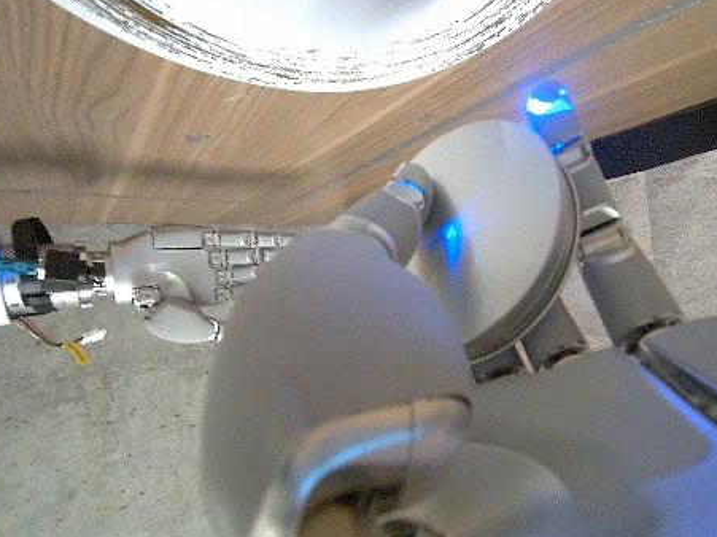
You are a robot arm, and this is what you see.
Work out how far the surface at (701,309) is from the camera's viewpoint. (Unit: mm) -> 345 millimeters.
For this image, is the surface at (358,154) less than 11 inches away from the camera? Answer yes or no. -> No.
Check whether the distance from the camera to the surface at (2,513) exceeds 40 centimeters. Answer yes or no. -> Yes.
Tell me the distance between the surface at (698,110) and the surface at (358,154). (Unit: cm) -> 40.7 centimeters.
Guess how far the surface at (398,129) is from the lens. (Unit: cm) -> 39.2 centimeters.
